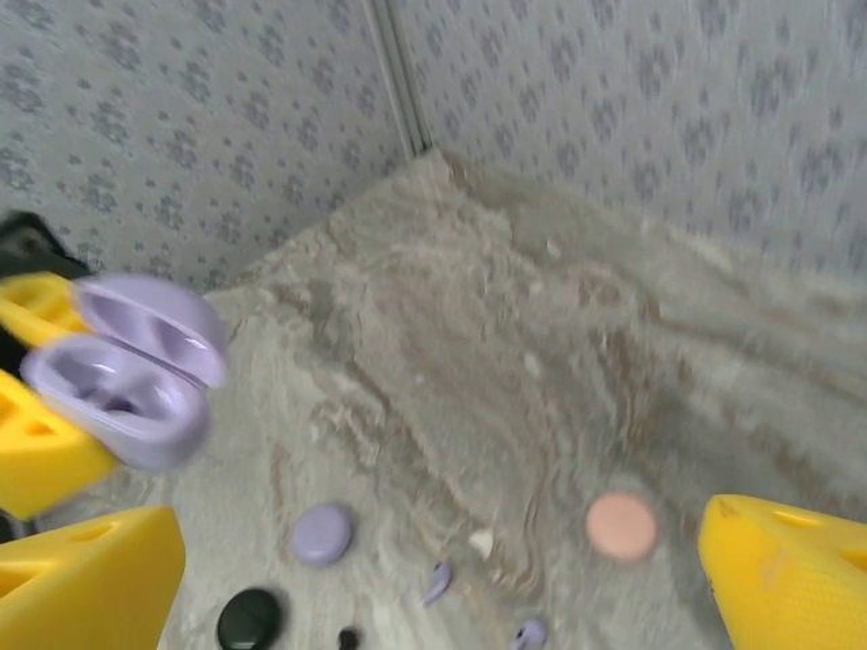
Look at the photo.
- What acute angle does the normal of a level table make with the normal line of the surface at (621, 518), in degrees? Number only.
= 3
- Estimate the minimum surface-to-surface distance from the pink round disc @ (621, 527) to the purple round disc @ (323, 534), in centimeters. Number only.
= 18.4
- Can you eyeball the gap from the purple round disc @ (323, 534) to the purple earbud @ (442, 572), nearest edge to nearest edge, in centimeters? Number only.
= 7.2
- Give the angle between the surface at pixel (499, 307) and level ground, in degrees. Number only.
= 0
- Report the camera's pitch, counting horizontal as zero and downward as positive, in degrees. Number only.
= 44
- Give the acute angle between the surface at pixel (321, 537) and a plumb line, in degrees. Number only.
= 83
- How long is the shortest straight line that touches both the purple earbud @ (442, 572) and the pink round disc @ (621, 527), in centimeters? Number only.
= 10.4
